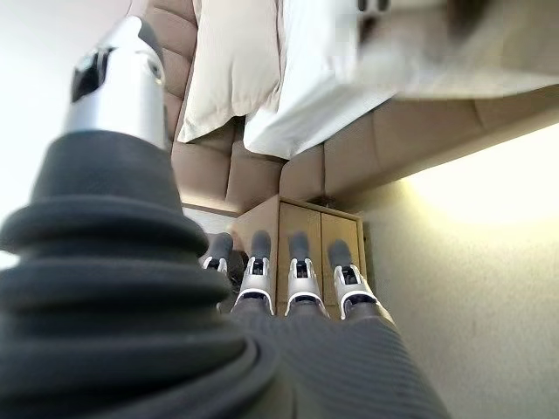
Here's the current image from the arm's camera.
[request] I need to know: is the surface at (182, 62) over 80 cm from the camera? Answer yes or no.
[reply] Yes.
[request] What's the camera's distance to the surface at (536, 344)? A rough figure will do.
[reply] 50 cm.
[request] I'm trying to figure out if the surface at (190, 48) or the surface at (441, 305) is closer to the camera. Which?
[reply] The surface at (441, 305).
